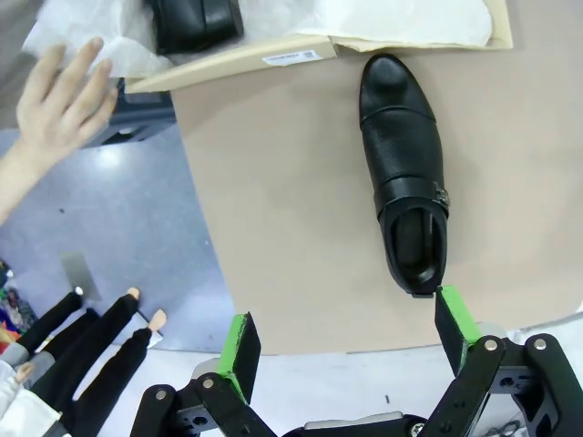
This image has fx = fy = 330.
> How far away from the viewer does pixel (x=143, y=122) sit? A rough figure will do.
About 114 cm
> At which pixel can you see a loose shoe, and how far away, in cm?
(x=405, y=183), 31 cm
